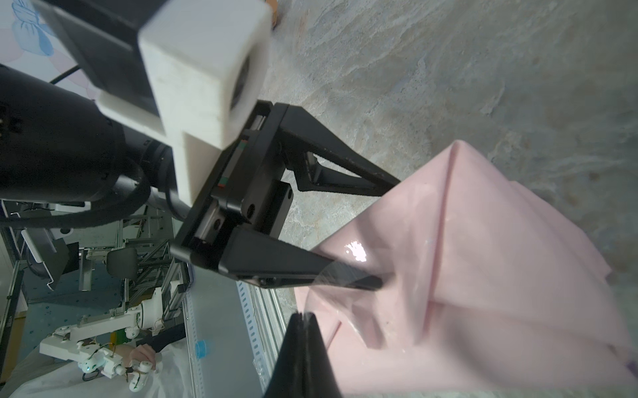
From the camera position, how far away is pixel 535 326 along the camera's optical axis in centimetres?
7.6

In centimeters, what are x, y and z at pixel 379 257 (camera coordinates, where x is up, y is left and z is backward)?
(-2.8, -3.9, -11.7)

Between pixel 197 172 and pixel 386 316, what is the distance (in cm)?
11.5

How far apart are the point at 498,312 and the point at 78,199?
0.202 m

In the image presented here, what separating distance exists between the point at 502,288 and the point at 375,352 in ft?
0.223

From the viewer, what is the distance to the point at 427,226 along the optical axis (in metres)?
0.103

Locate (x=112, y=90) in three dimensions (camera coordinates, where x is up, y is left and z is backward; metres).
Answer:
(0.030, 0.056, -0.065)

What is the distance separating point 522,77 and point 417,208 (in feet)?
0.538

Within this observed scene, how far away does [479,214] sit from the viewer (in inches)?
3.47

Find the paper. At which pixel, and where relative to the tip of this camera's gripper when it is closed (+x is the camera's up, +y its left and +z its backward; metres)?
(483, 275), offset (0.023, -0.069, 0.009)

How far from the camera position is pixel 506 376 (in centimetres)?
8.2

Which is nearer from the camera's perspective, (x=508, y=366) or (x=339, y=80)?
(x=508, y=366)

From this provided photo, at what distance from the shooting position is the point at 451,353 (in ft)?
0.304

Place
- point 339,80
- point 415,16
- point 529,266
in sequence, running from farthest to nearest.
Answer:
point 339,80 > point 415,16 > point 529,266

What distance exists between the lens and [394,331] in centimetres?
11.1

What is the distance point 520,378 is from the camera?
0.079m

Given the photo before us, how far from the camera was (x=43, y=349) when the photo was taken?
68.1cm

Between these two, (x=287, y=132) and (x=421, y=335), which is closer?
(x=421, y=335)
